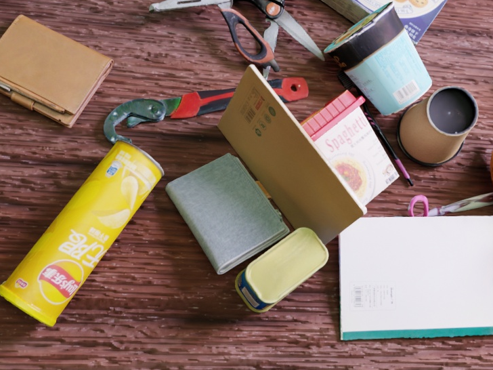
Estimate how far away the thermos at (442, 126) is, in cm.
79.5
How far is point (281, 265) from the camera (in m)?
0.696
